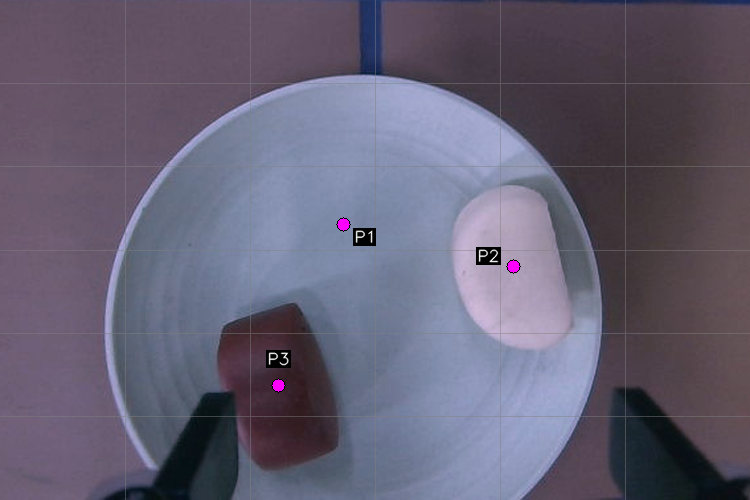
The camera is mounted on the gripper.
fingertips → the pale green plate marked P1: 11.6 centimetres.
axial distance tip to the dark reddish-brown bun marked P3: 6.7 centimetres.
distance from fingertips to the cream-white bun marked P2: 9.1 centimetres.
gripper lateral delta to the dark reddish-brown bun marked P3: 4.7 centimetres to the left.
